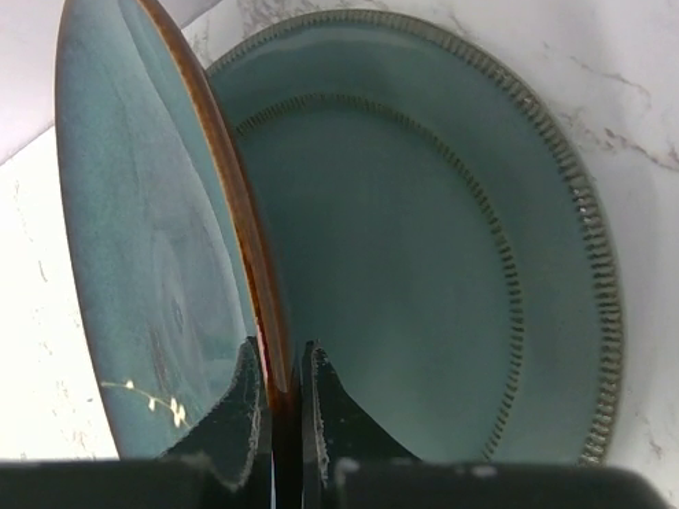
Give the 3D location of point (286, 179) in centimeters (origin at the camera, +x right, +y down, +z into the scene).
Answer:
(-2.2, -3.0, 21.7)

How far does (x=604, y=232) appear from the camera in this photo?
154mm

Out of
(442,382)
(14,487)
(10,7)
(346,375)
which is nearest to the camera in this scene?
(14,487)

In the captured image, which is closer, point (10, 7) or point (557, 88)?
point (557, 88)

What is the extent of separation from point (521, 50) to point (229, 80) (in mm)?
111

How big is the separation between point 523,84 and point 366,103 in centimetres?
5.4

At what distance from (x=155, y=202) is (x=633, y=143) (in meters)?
0.157

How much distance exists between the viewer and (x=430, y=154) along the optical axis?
0.184 metres

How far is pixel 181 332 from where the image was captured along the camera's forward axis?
0.203m

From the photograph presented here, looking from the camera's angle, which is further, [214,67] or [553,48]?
[214,67]

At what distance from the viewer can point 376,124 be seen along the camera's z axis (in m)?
0.194

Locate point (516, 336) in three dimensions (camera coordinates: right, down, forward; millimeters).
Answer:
(54, 26, 169)

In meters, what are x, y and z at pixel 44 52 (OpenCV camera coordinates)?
(-0.149, -0.102, 0.264)

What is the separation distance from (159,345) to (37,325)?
0.208 metres

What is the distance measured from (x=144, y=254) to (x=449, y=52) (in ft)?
0.445

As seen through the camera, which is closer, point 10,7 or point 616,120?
point 616,120

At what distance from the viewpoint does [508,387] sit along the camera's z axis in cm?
17.1

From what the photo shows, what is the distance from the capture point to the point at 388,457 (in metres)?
0.076

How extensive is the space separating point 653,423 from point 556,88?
101 mm

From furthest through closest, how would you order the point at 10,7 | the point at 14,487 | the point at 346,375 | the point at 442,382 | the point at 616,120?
1. the point at 10,7
2. the point at 346,375
3. the point at 442,382
4. the point at 616,120
5. the point at 14,487

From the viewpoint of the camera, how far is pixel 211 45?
254mm

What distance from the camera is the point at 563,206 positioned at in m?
0.159

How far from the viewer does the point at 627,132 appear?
0.157 metres
